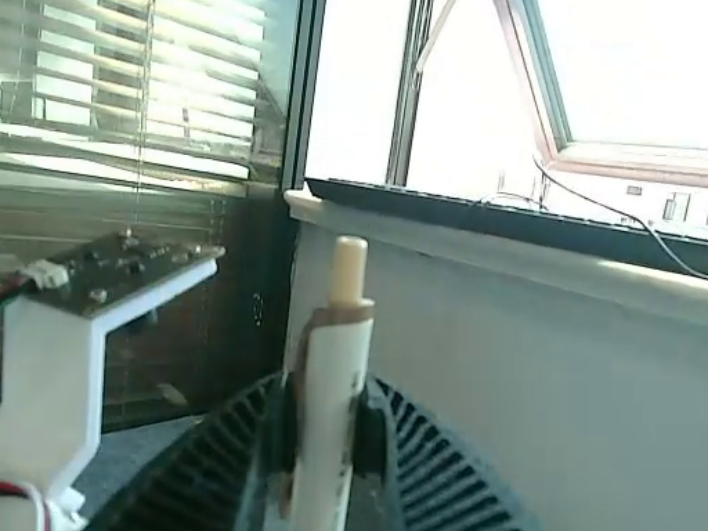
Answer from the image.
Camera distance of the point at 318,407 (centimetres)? Depth: 11.8 centimetres.
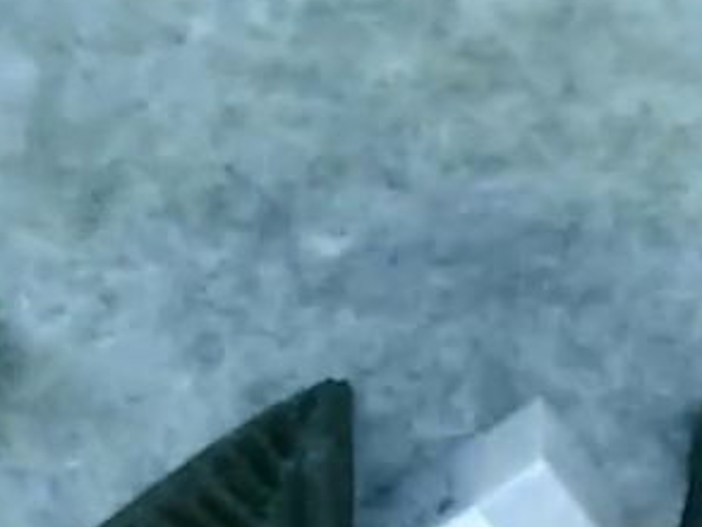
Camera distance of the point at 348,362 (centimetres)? Depth: 12.0 centimetres.
